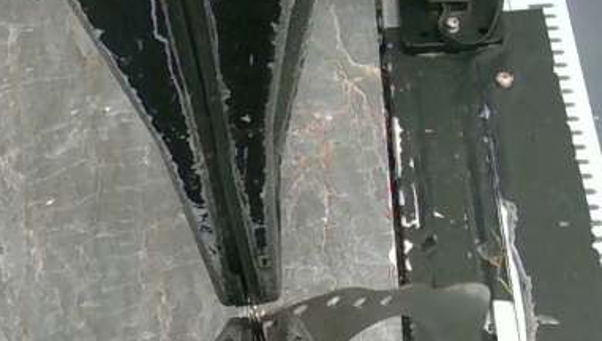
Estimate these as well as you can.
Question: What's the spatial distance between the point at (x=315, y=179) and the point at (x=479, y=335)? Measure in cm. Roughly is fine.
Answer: 14cm

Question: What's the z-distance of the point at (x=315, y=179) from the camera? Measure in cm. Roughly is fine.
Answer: 44cm

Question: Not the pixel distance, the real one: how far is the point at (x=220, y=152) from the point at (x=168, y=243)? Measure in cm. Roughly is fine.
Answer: 33cm

